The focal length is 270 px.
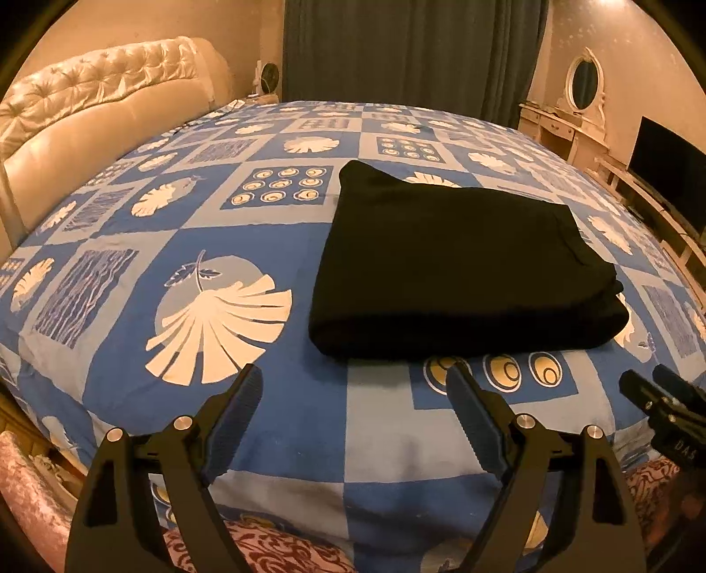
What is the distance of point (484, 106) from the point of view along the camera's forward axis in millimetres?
2210

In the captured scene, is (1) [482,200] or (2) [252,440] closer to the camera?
(2) [252,440]

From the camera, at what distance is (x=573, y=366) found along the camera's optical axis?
177 mm

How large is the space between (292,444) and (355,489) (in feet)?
0.145

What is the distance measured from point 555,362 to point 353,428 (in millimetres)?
179

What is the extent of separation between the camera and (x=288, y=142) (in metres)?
0.561

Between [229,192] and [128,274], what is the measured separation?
198 mm

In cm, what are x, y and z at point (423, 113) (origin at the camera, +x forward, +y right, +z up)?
(110.2, 35.5, 92.2)

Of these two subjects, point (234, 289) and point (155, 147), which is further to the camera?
point (155, 147)

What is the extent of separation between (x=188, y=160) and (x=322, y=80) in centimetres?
248.7

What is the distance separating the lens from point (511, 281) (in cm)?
17.4

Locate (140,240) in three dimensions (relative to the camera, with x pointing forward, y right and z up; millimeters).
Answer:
(278, -287, 76)

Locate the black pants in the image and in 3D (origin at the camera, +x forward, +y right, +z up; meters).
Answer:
(459,265), at (0.181, 0.075, 0.022)

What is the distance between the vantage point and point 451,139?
680mm

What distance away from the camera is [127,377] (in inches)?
5.85

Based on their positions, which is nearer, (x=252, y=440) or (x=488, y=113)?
(x=252, y=440)

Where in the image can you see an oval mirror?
(583, 79)

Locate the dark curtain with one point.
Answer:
(410, 49)

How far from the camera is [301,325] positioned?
195 millimetres

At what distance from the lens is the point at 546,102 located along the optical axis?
6.103ft

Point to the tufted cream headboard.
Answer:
(92, 115)
